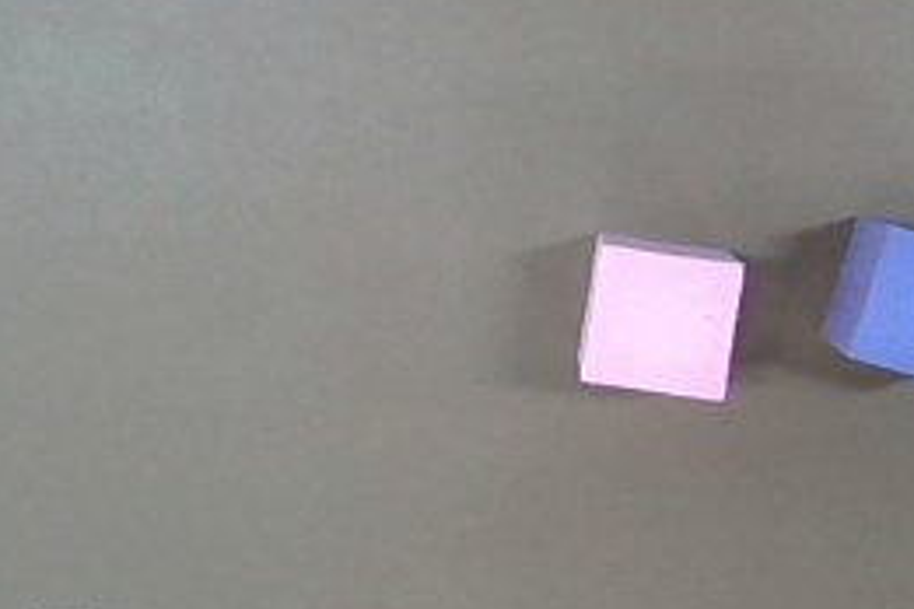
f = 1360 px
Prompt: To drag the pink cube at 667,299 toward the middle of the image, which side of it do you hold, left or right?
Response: Left.

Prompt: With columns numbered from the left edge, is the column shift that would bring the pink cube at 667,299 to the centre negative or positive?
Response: Negative.

